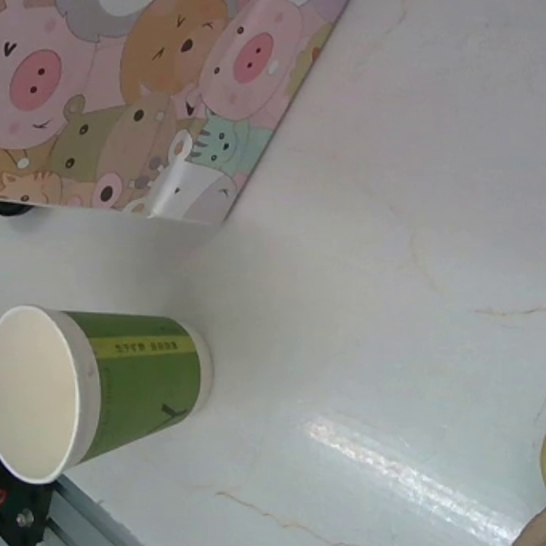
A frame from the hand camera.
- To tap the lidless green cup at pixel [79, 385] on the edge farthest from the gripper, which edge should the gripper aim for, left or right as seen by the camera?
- left
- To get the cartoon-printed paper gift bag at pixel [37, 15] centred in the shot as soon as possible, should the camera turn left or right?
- left
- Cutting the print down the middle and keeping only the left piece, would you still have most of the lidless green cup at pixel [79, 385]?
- yes
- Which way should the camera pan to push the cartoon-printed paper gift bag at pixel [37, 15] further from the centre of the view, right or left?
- right
